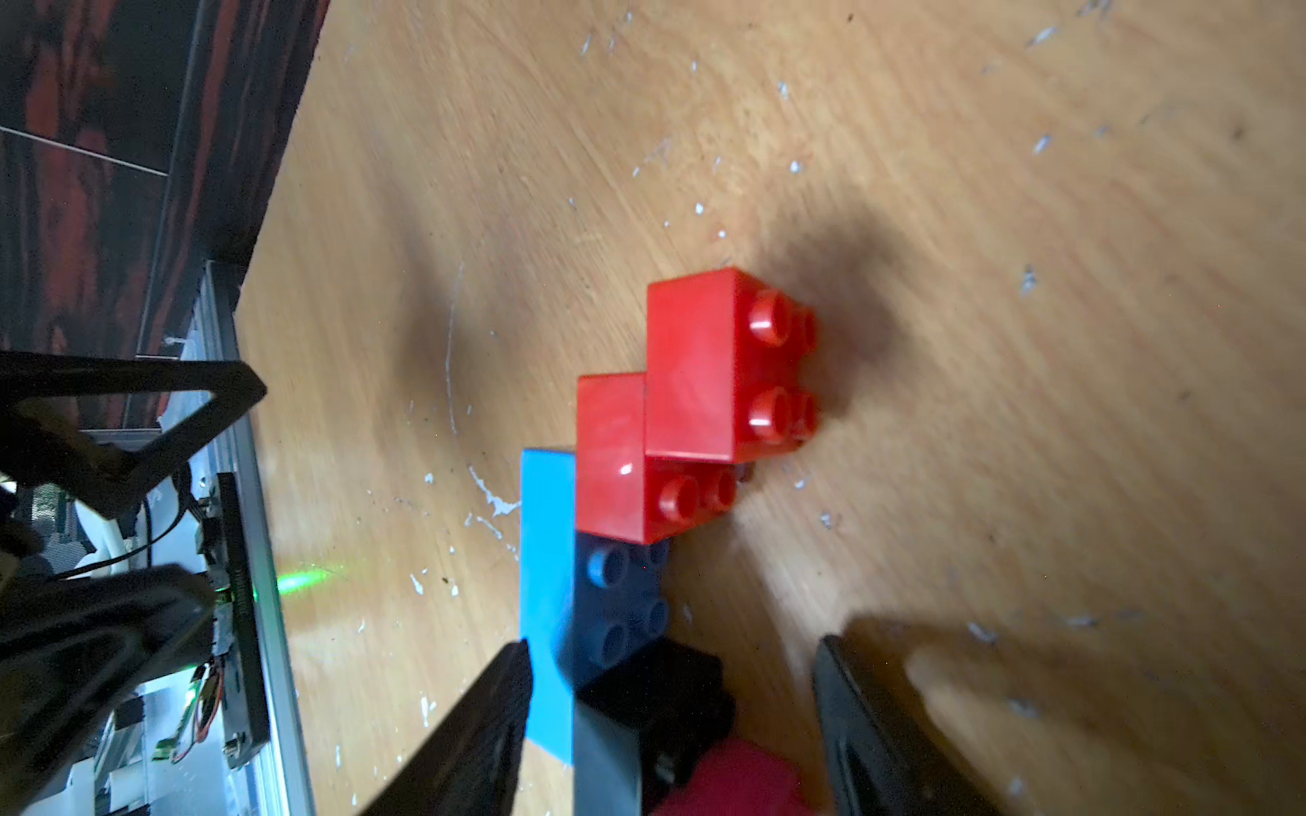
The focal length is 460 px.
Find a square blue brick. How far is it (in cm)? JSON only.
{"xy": [596, 613], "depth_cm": 10.3}
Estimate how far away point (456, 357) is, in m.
0.18
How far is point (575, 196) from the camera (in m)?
0.14
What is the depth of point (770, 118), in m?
0.10
